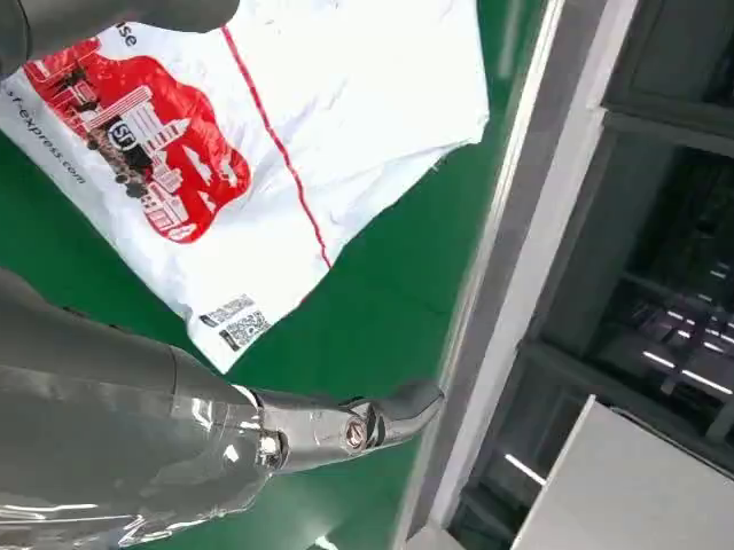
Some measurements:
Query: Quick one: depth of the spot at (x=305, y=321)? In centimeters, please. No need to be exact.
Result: 51 cm.
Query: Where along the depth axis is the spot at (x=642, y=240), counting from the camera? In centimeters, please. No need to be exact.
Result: 275 cm.
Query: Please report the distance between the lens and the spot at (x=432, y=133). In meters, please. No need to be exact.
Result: 0.44 m.
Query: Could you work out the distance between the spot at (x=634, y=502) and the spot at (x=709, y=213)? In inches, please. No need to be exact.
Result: 59 in.
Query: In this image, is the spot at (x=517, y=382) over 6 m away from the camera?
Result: No.
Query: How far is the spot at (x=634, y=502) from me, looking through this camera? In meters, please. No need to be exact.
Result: 2.63 m.
